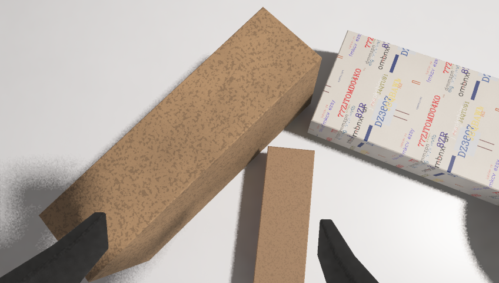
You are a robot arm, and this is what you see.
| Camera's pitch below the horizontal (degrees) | 77° |
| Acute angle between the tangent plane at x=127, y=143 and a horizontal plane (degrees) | 0° |
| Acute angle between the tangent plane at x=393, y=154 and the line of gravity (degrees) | 1° |
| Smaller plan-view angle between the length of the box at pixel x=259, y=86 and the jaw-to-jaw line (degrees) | 46° |
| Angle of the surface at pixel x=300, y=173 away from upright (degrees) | 90° |
